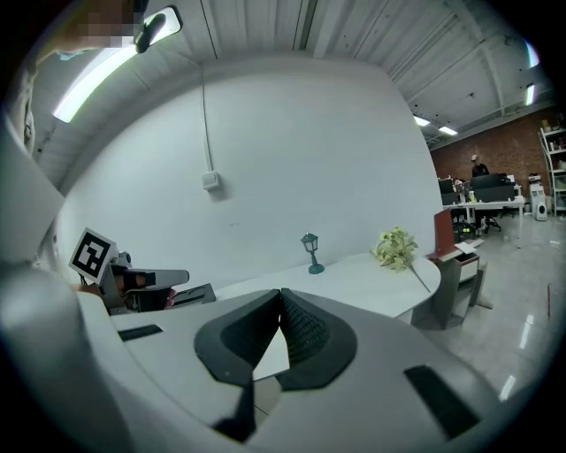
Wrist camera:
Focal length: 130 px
sensor-to-spot at (242, 238) distance	0.710 m
depth of the spot at (195, 250)	0.678 m
the spot at (217, 249) observed depth	0.694 m
the spot at (332, 181) depth estimate	0.762 m
measured distance the spot at (217, 249) to the spot at (332, 181)	0.779 m
